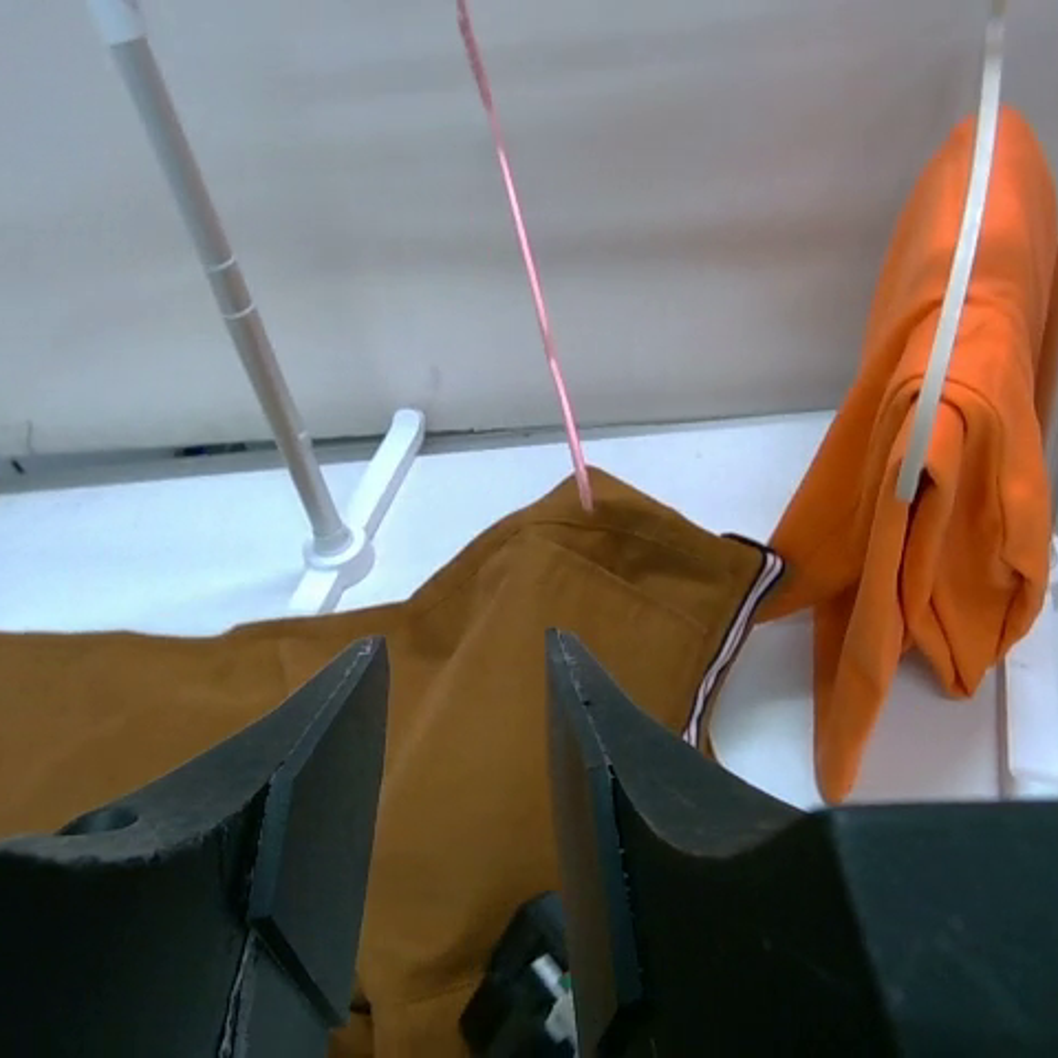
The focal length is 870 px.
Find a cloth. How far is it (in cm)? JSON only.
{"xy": [940, 574], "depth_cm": 41.9}
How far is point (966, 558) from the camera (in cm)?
41.5
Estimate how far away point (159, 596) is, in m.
0.79
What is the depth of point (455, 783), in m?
0.45
